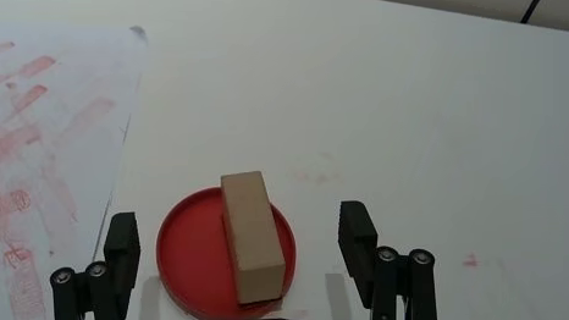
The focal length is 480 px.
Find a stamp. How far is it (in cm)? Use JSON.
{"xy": [250, 235], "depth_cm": 19.5}
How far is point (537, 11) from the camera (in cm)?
35.8
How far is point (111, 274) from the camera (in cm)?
14.8
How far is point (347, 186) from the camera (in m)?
0.26
